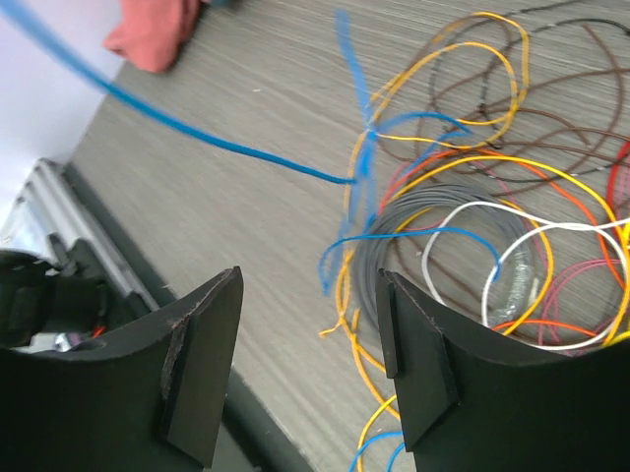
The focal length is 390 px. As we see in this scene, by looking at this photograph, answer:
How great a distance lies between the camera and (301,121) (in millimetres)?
352

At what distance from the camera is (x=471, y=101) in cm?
27.5

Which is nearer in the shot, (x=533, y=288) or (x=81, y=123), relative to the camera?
(x=533, y=288)

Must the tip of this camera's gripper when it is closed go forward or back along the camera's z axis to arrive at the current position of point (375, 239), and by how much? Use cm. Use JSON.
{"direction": "forward", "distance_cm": 13.4}

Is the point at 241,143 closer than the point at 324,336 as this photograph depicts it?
No

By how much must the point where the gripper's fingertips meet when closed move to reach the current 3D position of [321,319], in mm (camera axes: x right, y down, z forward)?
(7, 47, 152)

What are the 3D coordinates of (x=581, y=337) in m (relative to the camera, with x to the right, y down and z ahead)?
(0.149, 0.058, 0.215)

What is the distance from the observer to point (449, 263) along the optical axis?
0.855 ft

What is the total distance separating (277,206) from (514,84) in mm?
206

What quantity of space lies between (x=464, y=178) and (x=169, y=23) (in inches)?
14.94

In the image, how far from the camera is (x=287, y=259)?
1.079 feet

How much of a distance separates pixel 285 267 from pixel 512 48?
23.6cm

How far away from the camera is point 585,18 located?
0.249 metres

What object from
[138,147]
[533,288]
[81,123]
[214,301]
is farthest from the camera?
[81,123]

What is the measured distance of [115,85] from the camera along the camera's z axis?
1.759 ft

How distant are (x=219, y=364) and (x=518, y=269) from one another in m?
0.189

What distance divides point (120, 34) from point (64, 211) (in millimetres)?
247

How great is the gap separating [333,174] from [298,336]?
0.136 m

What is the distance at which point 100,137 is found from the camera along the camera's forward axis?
528mm

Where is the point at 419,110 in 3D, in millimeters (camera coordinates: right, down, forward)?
(79, -96, 295)

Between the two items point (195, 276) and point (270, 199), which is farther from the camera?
point (195, 276)

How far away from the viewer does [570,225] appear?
0.683 ft

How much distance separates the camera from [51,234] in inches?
20.30

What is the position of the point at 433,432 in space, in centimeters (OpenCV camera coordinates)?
(2.6, 4.4, 8.6)

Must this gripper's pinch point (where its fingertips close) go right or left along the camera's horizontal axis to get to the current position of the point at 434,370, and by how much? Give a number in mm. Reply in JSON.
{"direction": "right", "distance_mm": 29}

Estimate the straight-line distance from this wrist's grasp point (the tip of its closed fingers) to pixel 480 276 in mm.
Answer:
148

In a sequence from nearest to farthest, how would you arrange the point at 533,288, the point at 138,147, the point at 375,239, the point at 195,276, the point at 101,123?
the point at 533,288
the point at 375,239
the point at 195,276
the point at 138,147
the point at 101,123
